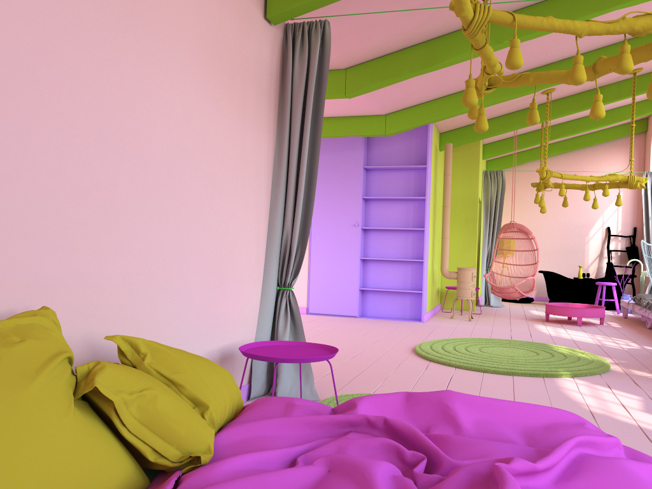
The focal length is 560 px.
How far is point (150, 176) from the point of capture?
277cm

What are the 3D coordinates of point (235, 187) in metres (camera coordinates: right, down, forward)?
(-0.58, -0.41, 3.64)

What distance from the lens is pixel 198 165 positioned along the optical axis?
3197 mm

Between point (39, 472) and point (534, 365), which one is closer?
point (39, 472)

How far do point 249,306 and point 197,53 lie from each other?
1676 millimetres

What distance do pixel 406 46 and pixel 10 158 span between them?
4.47 meters

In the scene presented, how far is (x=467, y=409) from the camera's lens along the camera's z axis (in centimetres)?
223

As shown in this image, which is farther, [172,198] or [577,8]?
[577,8]

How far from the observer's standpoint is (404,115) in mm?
7717

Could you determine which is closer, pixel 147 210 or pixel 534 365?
pixel 147 210

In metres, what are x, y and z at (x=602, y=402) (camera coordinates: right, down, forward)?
(2.03, 1.11, 4.14)

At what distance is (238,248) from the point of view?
370cm

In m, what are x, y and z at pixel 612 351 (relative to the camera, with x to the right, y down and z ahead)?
(3.24, 1.14, 6.39)

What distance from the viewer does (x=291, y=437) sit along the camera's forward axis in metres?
2.01

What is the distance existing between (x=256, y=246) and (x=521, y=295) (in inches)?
264

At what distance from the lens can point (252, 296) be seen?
12.9ft

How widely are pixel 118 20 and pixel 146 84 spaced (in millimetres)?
311

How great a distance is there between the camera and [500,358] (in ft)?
18.1

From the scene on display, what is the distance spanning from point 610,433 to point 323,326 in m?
4.55

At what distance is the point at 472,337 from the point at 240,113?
4.63m

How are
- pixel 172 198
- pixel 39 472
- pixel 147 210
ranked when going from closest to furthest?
1. pixel 39 472
2. pixel 147 210
3. pixel 172 198

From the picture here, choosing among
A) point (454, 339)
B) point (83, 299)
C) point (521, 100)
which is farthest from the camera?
point (521, 100)

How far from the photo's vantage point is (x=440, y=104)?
7567 mm
